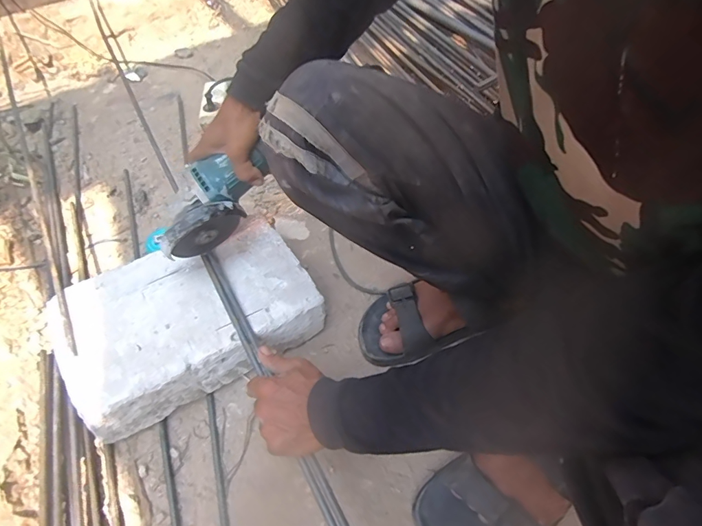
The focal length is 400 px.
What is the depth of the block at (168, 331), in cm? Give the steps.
Edge pixels: (66, 392), (307, 271)
Actual size ~ 38.0 cm
Size in the image = sqrt((307 - 66)**2 + (392 - 271)**2) = 270 px
Depth = focal length * actual size / size in the image = 400 * 38.0 / 270 = 56.3 cm
